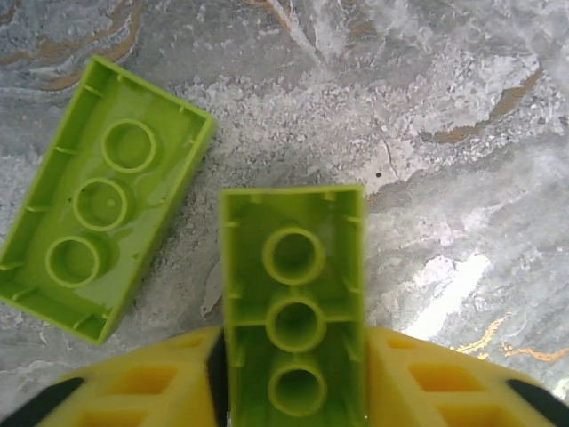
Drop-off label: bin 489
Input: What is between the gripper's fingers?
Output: A green toy brick is between the yellow gripper fingers.
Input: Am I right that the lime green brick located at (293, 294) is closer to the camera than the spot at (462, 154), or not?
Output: yes
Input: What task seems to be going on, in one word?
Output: Grasping
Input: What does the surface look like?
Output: Mottled grey, stone-like surface
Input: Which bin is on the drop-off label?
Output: The drop-off label says bin 489.
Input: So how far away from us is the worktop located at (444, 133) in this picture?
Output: 0.100 m
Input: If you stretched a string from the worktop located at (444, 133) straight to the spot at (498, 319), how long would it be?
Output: 0.058 m
